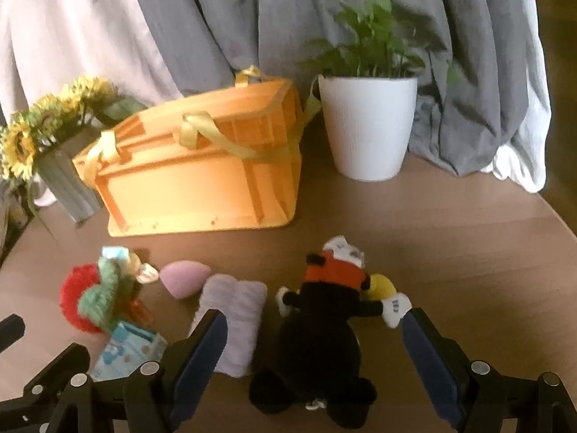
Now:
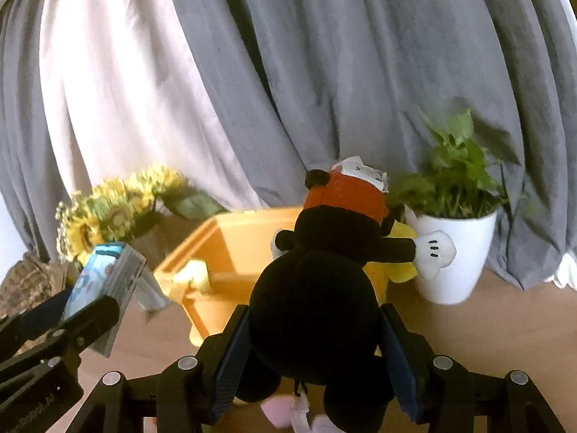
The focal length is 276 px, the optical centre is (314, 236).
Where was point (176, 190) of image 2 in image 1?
[104, 96]
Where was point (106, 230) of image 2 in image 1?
[36, 132]
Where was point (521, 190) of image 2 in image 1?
[448, 72]
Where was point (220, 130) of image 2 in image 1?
[151, 41]
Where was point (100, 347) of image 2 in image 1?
moved
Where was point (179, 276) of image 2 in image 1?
[91, 153]
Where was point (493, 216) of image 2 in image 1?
[411, 82]
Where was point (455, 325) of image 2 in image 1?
[378, 199]
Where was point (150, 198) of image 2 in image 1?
[79, 102]
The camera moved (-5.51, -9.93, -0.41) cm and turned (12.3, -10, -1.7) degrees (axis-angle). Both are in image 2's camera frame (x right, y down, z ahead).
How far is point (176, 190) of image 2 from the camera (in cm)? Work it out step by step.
Same point in image 1: (104, 96)
Lens distortion: too large to triangulate
Estimated depth ≈ 47.8 cm
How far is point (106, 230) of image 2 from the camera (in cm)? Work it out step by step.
Same point in image 1: (36, 132)
Lens distortion: too large to triangulate
Estimated depth ≈ 32.9 cm
